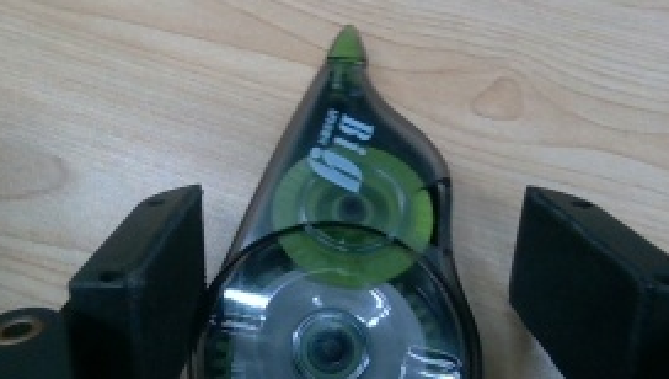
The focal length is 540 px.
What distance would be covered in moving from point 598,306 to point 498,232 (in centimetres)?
4.6

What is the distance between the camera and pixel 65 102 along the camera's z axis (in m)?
0.132

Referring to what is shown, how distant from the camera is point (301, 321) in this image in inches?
3.59

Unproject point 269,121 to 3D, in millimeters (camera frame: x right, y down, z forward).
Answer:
(-16, -16, 130)

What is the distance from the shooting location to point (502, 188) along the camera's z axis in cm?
12.3

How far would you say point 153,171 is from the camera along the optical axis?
12.2 cm

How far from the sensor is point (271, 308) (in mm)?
93

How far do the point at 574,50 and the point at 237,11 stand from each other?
0.092m

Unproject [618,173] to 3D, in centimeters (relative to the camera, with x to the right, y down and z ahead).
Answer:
(6.5, -0.4, 12.6)

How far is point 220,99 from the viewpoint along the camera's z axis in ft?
0.438

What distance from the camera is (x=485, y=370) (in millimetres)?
102

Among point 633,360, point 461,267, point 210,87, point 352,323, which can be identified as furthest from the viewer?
point 210,87

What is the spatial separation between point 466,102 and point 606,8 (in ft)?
0.182

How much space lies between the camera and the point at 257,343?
0.295 feet

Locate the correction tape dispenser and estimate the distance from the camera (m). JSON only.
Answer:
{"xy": [340, 301], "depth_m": 0.093}

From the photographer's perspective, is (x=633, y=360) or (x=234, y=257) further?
(x=234, y=257)

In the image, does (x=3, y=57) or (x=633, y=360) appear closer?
(x=633, y=360)

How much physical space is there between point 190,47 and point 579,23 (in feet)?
0.348
